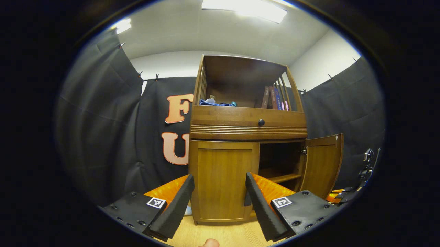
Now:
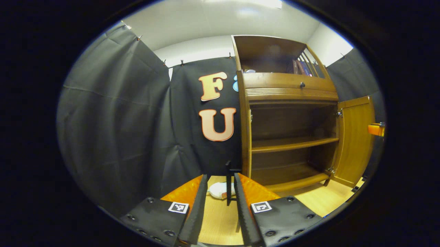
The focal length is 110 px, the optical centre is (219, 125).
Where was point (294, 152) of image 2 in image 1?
hidden
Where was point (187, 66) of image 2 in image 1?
[160, 82]
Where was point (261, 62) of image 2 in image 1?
[231, 86]
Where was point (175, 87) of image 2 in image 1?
[144, 103]
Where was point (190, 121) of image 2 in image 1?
[154, 141]
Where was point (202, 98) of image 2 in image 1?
[166, 120]
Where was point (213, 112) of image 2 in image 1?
[175, 135]
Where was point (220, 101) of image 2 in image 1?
[184, 125]
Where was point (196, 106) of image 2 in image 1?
[160, 127]
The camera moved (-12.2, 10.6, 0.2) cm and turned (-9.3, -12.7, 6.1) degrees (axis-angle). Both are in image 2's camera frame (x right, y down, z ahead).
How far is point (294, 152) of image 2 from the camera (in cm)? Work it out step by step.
Same point in image 1: hidden, so can't triangulate
Estimated depth ≈ 69.8 cm
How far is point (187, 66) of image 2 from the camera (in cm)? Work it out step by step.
Same point in image 1: (160, 82)
Lens distortion: too large to triangulate
Estimated depth ≈ 106.9 cm
